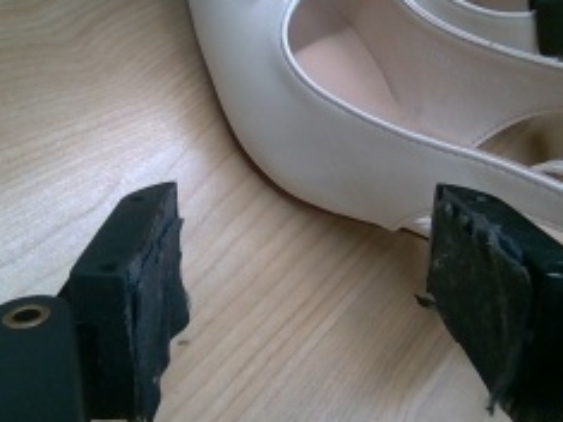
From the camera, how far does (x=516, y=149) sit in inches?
9.95

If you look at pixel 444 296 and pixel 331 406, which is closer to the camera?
pixel 444 296

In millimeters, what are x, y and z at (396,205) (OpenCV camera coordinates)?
(32, -2, 150)

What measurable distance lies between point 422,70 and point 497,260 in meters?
0.126

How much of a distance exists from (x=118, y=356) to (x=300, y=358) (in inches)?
3.89

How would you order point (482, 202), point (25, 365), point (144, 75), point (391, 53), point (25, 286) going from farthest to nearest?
point (391, 53) → point (144, 75) → point (25, 286) → point (482, 202) → point (25, 365)

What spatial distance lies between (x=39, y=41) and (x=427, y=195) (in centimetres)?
12.7

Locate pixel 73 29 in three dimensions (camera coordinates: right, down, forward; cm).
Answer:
(-6.9, -6.0, 16.8)

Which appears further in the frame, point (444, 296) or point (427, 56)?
point (427, 56)

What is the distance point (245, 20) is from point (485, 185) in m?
0.089

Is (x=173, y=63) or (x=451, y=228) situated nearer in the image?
(x=451, y=228)

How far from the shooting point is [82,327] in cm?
7.0

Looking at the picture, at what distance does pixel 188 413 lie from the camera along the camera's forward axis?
141mm

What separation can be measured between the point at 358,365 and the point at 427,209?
0.059m

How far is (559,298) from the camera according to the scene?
0.072 meters

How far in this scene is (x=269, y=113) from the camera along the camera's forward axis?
0.531 ft

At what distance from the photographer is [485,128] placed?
0.607 ft

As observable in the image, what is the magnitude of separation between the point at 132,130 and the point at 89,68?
0.025 metres

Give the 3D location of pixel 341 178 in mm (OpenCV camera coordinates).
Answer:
(18, -10, 157)

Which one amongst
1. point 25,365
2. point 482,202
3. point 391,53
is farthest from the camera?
point 391,53

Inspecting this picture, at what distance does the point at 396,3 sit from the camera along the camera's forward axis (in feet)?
0.616

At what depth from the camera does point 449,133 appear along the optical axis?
0.635 ft

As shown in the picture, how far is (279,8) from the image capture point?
0.522ft
